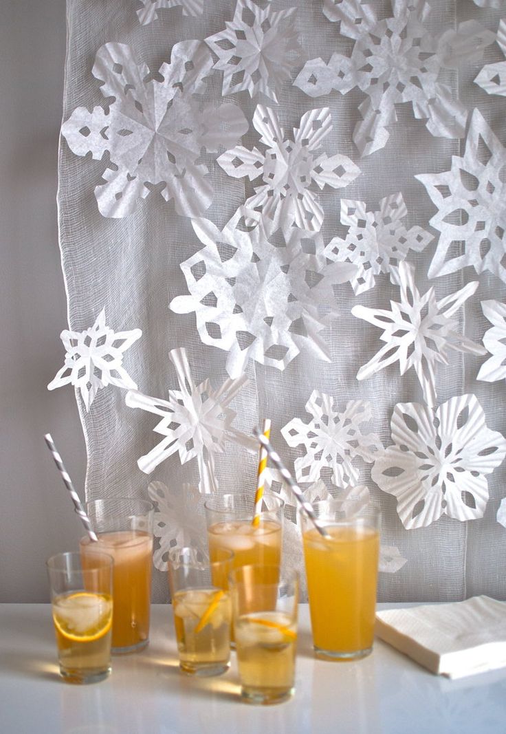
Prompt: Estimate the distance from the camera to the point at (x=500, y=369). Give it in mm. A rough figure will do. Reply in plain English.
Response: Measured from the camera, the point at (x=500, y=369) is 1180 mm away.

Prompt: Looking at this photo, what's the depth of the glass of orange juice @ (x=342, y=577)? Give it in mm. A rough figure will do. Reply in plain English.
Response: The glass of orange juice @ (x=342, y=577) sits 1060 mm from the camera.

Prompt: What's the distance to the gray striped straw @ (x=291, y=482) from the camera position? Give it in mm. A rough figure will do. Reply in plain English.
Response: In camera coordinates, the gray striped straw @ (x=291, y=482) has a depth of 1079 mm.

